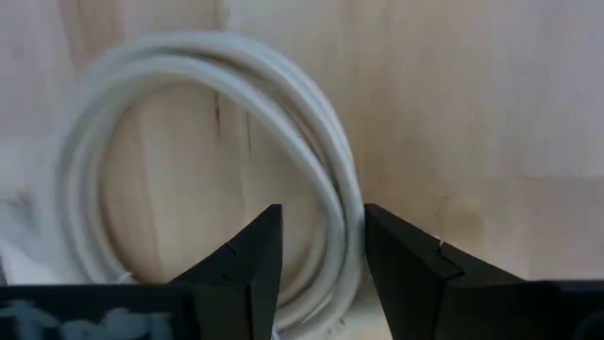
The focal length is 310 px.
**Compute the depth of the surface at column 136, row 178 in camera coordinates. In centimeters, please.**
13.1 cm

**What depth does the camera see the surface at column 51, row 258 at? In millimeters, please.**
140 mm

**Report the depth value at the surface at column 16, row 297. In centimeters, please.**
3.4 cm

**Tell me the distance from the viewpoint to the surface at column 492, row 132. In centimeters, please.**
10.3 cm

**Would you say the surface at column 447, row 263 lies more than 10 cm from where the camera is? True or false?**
false

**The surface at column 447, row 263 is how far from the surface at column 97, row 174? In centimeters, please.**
14.0 cm

